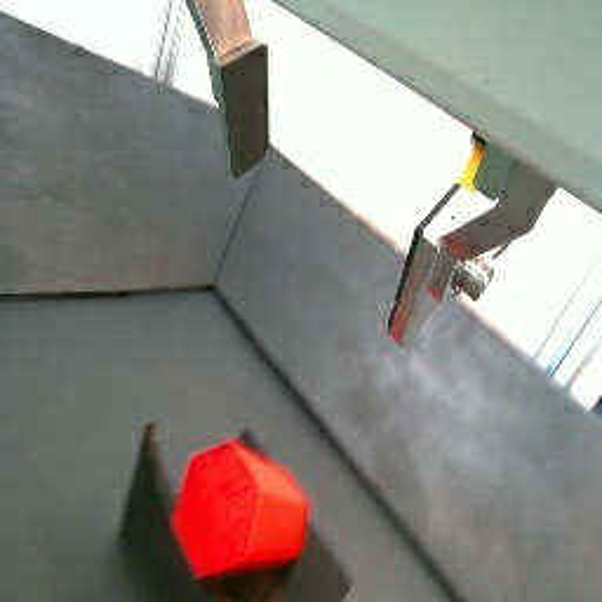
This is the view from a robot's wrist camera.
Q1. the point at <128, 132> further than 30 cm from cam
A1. Yes

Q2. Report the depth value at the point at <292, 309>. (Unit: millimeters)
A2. About 476 mm

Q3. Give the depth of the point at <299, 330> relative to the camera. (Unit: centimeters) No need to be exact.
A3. About 46 cm

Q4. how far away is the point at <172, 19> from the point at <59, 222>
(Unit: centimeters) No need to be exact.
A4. About 67 cm

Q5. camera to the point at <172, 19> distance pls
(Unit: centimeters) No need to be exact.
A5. About 87 cm

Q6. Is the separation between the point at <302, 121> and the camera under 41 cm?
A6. No

